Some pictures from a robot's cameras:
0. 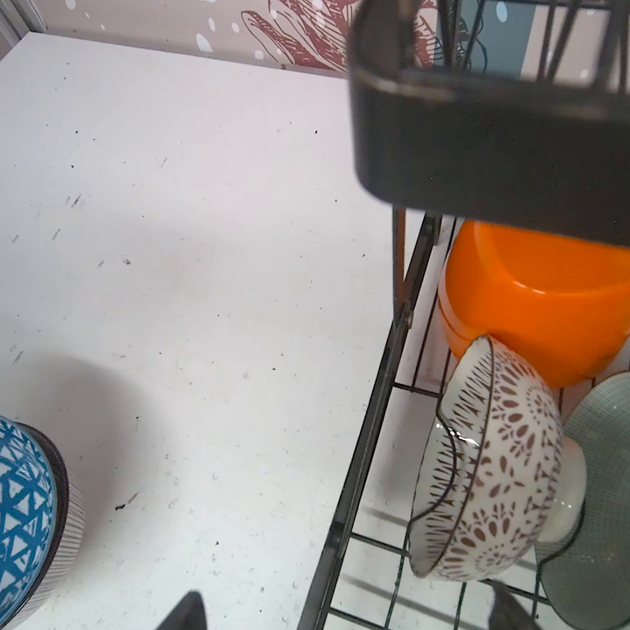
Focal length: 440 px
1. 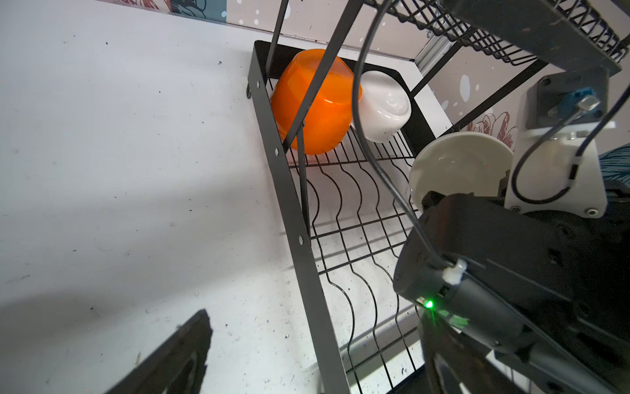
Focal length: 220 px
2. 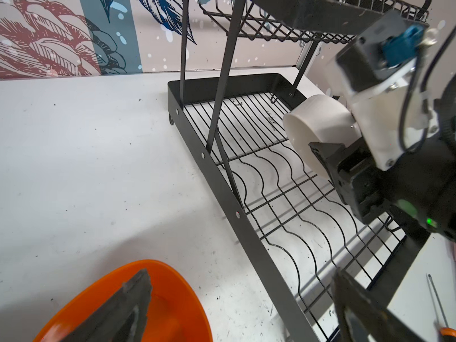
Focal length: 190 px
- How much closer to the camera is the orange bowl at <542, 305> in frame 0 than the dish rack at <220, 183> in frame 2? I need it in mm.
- 57mm
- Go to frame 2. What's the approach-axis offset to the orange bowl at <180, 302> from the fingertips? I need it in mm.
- About 53mm
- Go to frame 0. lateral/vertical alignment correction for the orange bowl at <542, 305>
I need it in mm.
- Right: 99mm and up: 15mm
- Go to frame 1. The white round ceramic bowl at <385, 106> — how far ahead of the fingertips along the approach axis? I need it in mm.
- About 290mm
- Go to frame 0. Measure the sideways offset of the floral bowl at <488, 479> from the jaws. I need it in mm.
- Right: 54mm
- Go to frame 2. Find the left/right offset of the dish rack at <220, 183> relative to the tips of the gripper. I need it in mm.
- Left: 25mm
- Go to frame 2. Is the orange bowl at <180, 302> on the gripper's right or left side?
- Left
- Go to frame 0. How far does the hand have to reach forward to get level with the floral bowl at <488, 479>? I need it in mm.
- About 65mm
